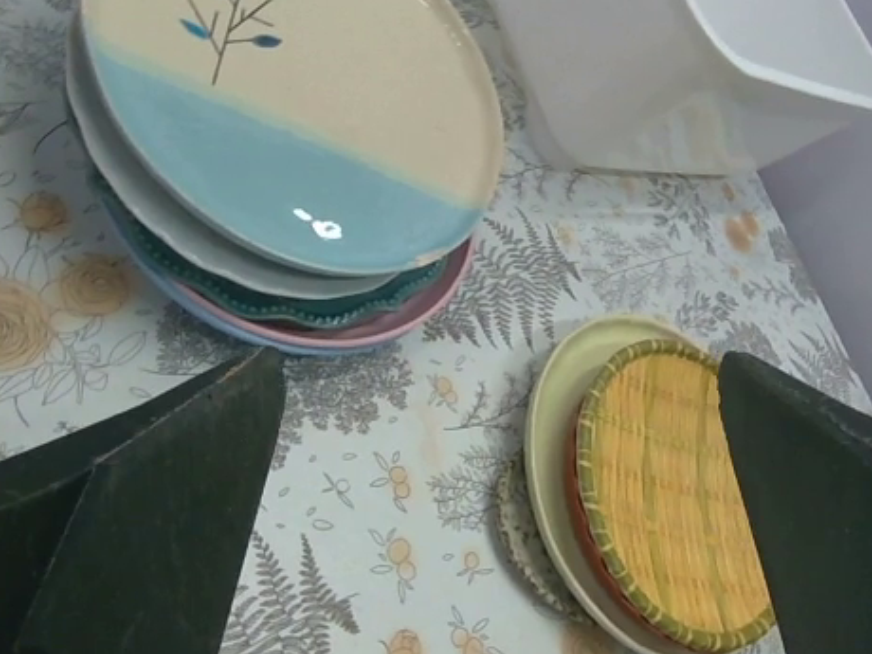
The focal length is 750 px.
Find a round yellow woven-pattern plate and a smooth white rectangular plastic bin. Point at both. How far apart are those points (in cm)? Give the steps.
Round yellow woven-pattern plate: at (658, 488), depth ≈ 43.6 cm
Smooth white rectangular plastic bin: at (687, 40), depth ≈ 44.9 cm
Gap in the image plane ≈ 26.8 cm
Depth gap = 44.9 - 43.6 = 1.3 cm
Distance = sqrt(gap in the image plane^2 + depth gap^2) = sqrt(26.8^2 + 1.3^2) = 26.8 cm
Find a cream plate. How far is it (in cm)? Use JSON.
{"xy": [290, 74], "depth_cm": 33.7}
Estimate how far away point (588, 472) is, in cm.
39.1
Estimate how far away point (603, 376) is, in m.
0.427
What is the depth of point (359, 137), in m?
0.350
